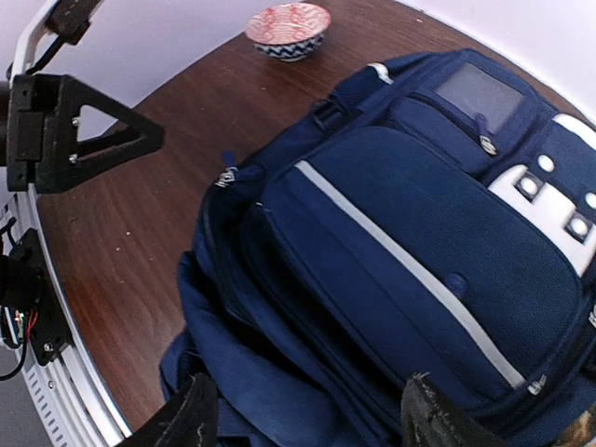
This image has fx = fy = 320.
Camera-to-point (563, 267) range?
=> 15.9 centimeters.
Estimate the camera's range to point (258, 42).
=> 36.5 centimeters.
Who is nearer to the camera, point (92, 67) or point (442, 396)?
=> Point (442, 396).
If you measured from the camera, would point (264, 339) or point (445, 155) be closer?
=> Point (264, 339).
Give me the depth of point (131, 139).
=> 18.8 centimeters.
